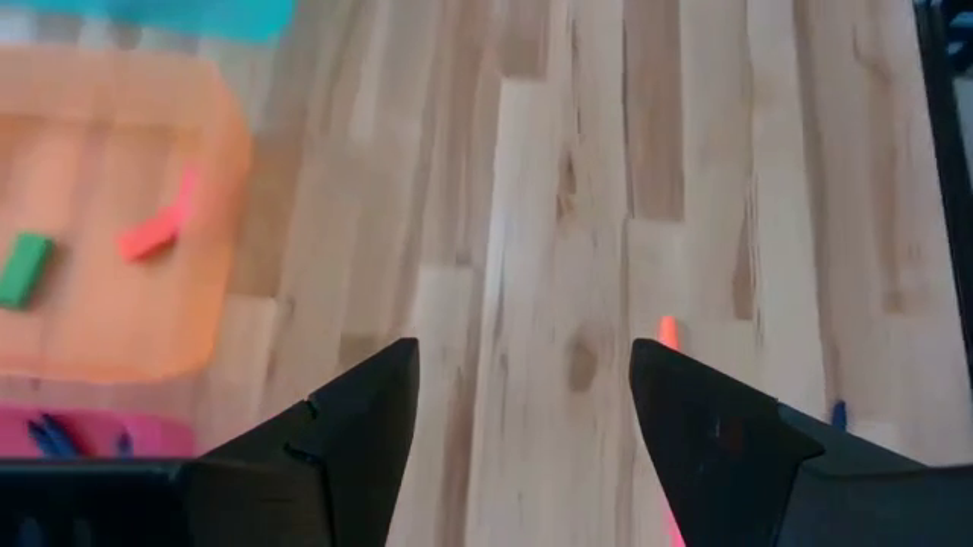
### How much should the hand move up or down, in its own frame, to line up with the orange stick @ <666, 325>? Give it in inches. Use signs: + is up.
-3.1

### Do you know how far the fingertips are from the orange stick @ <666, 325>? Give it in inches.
8.9

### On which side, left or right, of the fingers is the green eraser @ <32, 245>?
left

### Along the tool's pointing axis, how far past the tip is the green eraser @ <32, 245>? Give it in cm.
19.9

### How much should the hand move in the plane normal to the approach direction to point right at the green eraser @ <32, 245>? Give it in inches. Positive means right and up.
-11.8, -1.2

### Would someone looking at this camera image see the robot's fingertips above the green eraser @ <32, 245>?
no

